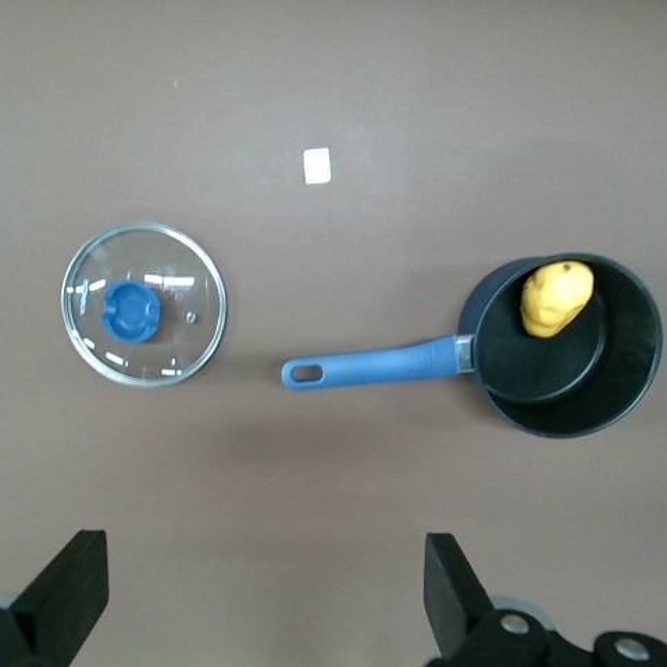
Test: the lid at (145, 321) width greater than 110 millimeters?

Yes.

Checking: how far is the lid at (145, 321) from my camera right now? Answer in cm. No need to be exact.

52 centimeters.

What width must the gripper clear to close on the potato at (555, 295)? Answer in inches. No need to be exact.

3 inches.

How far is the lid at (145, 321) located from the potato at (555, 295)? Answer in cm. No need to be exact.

37 centimeters.

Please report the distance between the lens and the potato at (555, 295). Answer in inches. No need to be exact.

18 inches.

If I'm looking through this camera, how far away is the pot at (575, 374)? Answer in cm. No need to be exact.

56 centimeters.

